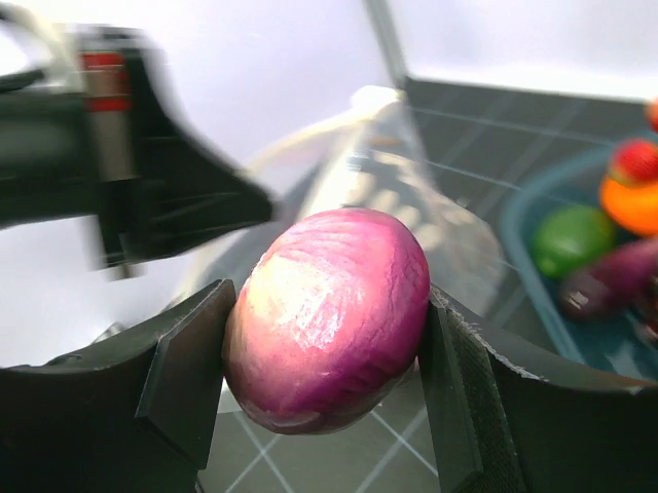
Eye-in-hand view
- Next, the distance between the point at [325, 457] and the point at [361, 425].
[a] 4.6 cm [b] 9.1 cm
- [a]
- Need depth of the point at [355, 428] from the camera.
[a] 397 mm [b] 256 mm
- [a]
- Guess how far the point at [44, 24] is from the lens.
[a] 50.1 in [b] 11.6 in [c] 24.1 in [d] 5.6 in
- [d]
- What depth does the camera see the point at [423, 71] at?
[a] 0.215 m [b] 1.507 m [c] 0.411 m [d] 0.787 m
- [d]
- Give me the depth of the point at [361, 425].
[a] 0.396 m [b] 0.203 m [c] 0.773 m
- [a]
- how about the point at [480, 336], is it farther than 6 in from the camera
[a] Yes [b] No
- [b]
